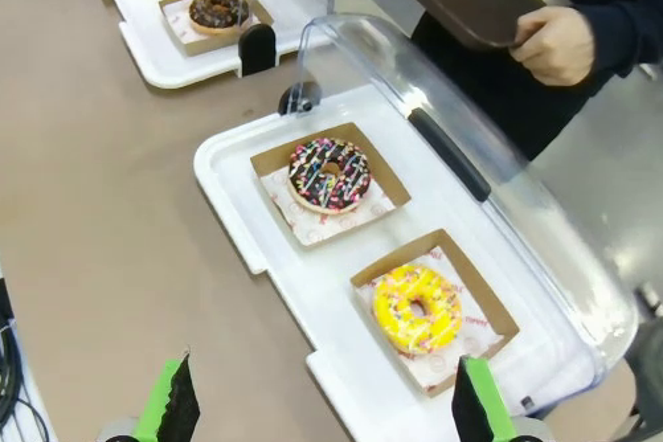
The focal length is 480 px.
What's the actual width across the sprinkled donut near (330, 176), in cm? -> Approximately 9.1 centimeters.
